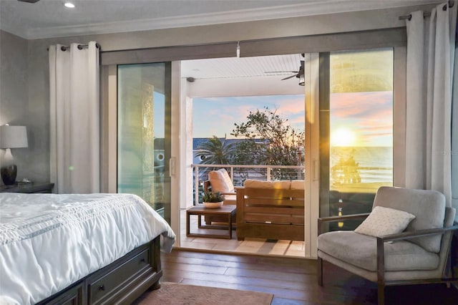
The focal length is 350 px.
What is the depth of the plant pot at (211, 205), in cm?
487.9
